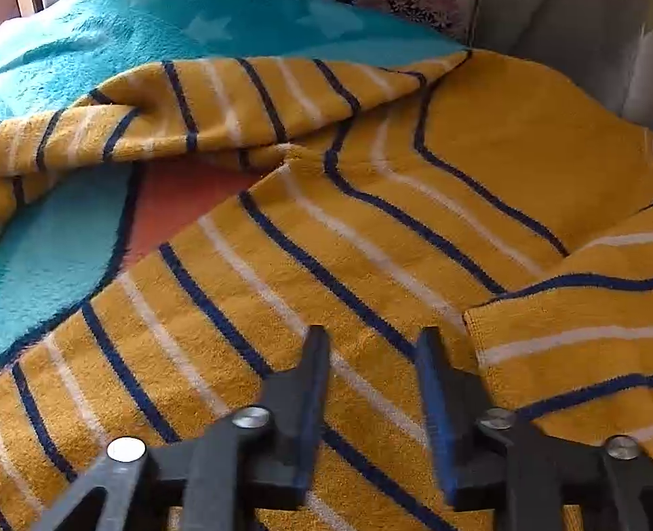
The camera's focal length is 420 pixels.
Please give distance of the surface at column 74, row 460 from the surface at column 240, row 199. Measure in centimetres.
12.9 cm
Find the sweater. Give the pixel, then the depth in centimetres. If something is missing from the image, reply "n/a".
column 378, row 237, 16.7 cm
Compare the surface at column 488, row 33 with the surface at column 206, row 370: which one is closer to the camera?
the surface at column 206, row 370
